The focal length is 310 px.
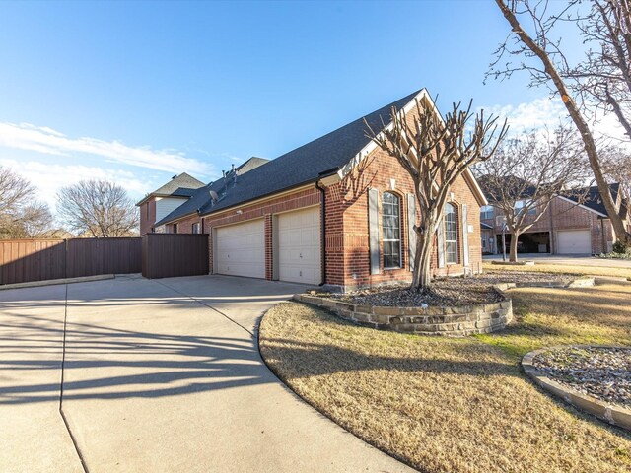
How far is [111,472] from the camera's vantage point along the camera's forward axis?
2.08 m

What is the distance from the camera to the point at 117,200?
32.0 m

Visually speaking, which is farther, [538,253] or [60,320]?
[538,253]

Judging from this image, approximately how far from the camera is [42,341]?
4.78m

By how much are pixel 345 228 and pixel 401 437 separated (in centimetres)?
572

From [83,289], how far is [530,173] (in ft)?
73.1

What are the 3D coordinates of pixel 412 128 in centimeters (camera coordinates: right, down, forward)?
(317, -353, 1027)

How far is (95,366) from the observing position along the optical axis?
382 centimetres

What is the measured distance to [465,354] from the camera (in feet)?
13.6

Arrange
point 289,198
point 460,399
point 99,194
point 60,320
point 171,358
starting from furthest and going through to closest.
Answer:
1. point 99,194
2. point 289,198
3. point 60,320
4. point 171,358
5. point 460,399

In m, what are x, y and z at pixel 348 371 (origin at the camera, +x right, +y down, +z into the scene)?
(0.37, 1.53, 3.55)

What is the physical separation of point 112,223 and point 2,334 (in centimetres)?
3096

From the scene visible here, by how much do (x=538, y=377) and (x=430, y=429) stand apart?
1726mm

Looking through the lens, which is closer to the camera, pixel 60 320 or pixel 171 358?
pixel 171 358

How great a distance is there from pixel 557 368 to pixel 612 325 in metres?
3.08

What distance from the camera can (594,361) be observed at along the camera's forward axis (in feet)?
13.0

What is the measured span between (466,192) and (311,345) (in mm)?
10193

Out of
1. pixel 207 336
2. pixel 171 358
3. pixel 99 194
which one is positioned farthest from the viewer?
pixel 99 194

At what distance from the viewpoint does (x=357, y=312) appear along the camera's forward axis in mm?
5652

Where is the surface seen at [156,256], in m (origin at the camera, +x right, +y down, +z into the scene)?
(-6.96, 0.88, 13.73)

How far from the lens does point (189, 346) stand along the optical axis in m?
4.42

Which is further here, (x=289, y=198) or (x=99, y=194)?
(x=99, y=194)

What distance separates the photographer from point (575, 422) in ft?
8.64
